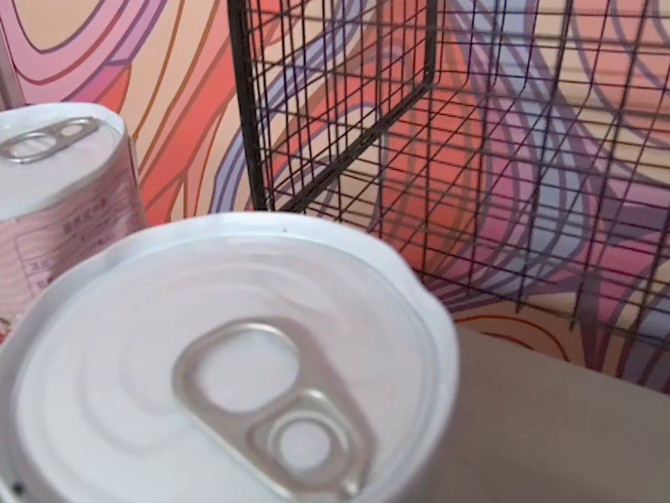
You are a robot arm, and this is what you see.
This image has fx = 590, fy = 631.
What's the distance from my viewpoint to pixel (111, 98), in metres? Reply in plain English.
=> Along the camera's viewing axis, pixel (111, 98) is 0.492 meters out.
Pixel (460, 139) is how far from pixel (39, 81), in metres? Reply in plain English.
=> Pixel (460, 139) lies at a distance from pixel (39, 81) of about 0.400 meters.
I'm wondering how far pixel (49, 81) is from pixel (483, 53). Answer in metres. Reply in plain English.
=> The actual distance between pixel (483, 53) and pixel (49, 81) is close to 0.395 meters.
Estimate how far pixel (111, 98) lies from pixel (646, 69) in the physical scene. Answer in metres. Reply in plain English.
=> The real-world distance between pixel (646, 69) and pixel (111, 98) is approximately 0.388 meters.
